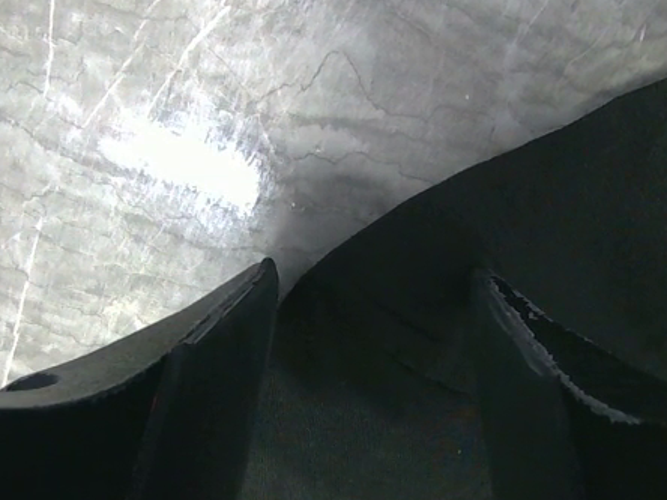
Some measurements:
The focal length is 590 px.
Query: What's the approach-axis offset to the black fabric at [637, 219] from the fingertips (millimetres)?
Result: 10
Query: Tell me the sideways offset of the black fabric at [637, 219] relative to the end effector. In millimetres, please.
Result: right: 67
